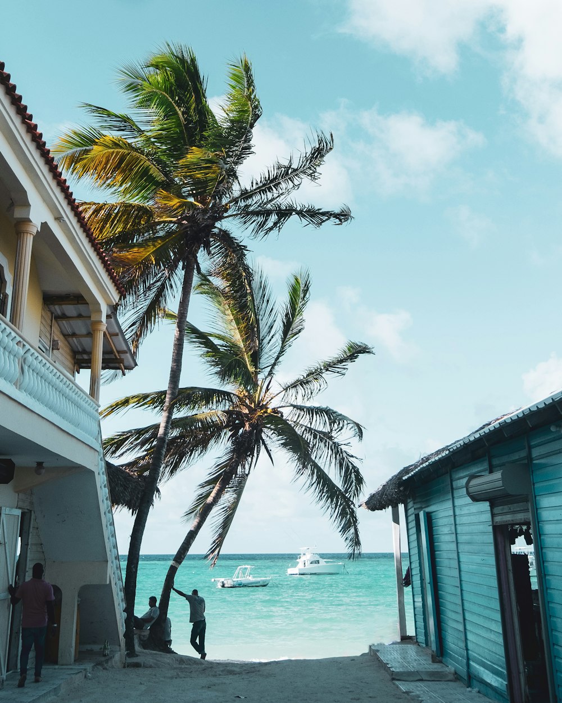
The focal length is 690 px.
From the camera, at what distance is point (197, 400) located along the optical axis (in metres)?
16.8

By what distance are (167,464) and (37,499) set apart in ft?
20.0

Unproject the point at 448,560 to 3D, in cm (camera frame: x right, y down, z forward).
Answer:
(250, 312, 1027)

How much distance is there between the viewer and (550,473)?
6.27 metres

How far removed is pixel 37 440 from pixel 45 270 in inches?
167

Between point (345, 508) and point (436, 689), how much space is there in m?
7.81

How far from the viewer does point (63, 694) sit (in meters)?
9.20

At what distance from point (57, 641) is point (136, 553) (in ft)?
9.35

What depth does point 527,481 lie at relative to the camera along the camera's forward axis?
22.0ft

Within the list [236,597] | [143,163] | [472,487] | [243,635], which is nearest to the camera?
[472,487]

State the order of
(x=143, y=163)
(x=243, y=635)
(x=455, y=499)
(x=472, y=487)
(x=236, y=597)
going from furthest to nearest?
(x=236, y=597) → (x=243, y=635) → (x=143, y=163) → (x=455, y=499) → (x=472, y=487)

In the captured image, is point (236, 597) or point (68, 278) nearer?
point (68, 278)

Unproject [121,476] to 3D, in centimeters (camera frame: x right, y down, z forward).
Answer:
(-318, 249, 1372)

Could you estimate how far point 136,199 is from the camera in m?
15.1

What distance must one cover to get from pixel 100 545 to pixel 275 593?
162 ft

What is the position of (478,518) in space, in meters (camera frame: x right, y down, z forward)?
(2.44, 2.07, 8.48)

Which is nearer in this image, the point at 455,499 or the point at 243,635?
the point at 455,499

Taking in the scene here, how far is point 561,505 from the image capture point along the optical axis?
19.8 ft

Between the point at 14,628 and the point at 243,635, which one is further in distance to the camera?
the point at 243,635

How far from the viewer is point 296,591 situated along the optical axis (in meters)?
60.0

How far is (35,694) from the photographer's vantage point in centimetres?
845

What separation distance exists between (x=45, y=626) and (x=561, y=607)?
6.43 meters

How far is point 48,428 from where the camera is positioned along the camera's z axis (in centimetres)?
796
